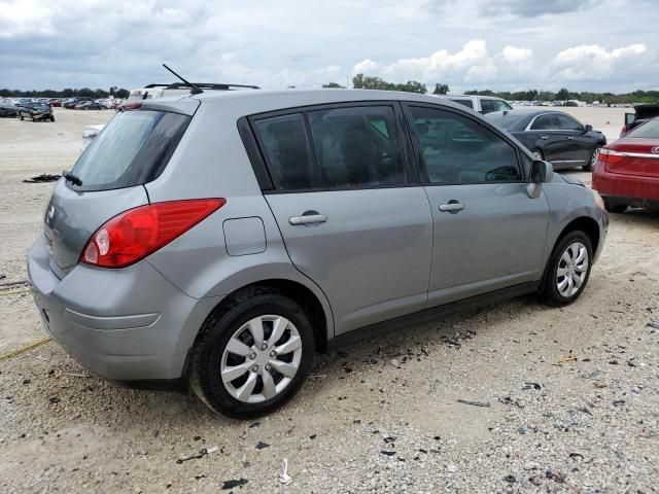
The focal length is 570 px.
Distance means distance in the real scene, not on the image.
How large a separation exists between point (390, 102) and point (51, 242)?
214 cm

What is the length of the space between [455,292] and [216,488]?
203cm

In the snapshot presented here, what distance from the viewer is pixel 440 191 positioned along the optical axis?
11.8ft

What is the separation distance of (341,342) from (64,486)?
62.0 inches

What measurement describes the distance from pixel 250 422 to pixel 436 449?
981 millimetres

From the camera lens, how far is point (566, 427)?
9.77 feet

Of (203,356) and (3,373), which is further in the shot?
(3,373)

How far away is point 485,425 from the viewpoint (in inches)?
118

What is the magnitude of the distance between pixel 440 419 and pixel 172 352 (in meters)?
1.46

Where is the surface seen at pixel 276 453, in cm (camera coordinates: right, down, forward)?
(-26, 101, 278)

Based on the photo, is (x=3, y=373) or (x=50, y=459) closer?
(x=50, y=459)

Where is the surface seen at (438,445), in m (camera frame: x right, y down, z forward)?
(0.54, 0.99, 2.84)

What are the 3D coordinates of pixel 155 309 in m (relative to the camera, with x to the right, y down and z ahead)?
(-0.80, 0.29, 2.60)

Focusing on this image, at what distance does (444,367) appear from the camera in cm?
364

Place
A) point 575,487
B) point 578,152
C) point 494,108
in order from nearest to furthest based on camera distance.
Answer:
point 575,487
point 578,152
point 494,108

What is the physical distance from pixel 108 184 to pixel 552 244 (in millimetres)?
3223

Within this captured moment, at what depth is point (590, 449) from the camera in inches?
110

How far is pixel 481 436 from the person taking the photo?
114 inches

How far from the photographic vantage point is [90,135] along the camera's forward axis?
41.4 ft

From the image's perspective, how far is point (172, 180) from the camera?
2676mm

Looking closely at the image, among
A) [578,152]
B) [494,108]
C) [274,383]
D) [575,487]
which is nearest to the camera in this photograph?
[575,487]

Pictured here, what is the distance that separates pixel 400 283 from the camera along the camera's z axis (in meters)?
3.46

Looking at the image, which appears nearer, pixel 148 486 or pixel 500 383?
pixel 148 486
